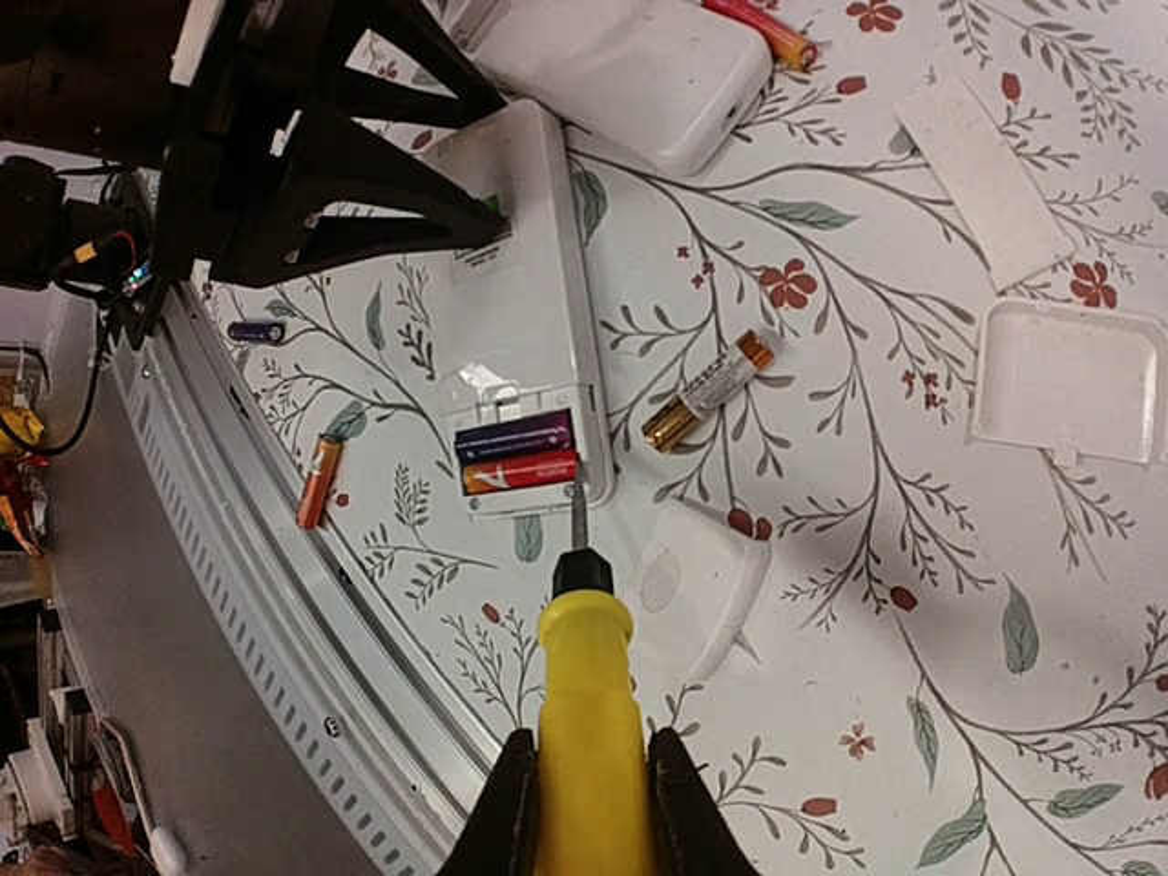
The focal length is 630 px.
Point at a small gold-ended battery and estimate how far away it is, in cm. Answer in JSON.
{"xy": [752, 354], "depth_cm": 16.5}
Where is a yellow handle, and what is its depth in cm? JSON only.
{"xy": [594, 776], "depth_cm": 7.6}
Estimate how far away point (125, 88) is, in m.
0.106
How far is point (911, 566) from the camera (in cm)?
14.9
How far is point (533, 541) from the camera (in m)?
0.205
